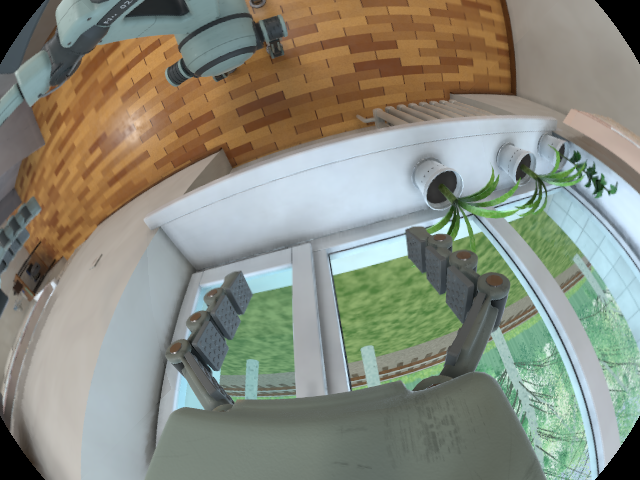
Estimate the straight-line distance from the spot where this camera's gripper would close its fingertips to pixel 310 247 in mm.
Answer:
524

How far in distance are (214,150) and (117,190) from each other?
105.0cm

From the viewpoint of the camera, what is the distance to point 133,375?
345 millimetres

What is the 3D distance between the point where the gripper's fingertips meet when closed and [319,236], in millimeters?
581

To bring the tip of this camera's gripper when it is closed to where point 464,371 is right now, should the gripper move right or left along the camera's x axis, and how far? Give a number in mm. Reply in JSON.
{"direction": "right", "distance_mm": 40}

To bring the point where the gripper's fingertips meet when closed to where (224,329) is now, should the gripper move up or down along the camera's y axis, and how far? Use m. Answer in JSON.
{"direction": "down", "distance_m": 0.034}

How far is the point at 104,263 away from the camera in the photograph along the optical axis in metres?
0.61

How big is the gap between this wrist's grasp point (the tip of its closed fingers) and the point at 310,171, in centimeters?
47.2

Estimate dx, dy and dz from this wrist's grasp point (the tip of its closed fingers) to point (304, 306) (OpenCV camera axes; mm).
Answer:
(-41, 146, 372)

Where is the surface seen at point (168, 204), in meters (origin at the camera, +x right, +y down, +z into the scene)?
(-0.494, -0.116, 0.594)

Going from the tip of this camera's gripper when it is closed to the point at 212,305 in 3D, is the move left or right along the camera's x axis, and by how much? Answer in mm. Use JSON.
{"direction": "left", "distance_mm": 65}

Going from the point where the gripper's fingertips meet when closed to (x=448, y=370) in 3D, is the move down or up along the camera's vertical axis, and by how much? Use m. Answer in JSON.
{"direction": "down", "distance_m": 0.023}

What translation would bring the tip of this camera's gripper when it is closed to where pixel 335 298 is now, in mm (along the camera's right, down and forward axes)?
(38, 139, 423)

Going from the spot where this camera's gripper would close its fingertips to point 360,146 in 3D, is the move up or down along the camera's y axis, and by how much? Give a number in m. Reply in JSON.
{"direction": "up", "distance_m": 0.263}

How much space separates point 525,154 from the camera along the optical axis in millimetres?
435

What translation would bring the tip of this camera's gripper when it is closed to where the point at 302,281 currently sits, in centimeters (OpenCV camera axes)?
(-5.0, 9.4, 43.1)

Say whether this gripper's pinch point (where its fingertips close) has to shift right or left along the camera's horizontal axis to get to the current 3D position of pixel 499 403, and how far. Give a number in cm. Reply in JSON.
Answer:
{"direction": "right", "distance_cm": 3.0}

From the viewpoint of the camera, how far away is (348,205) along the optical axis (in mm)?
659

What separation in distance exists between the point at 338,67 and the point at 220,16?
0.84 meters

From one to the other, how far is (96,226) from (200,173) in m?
1.82
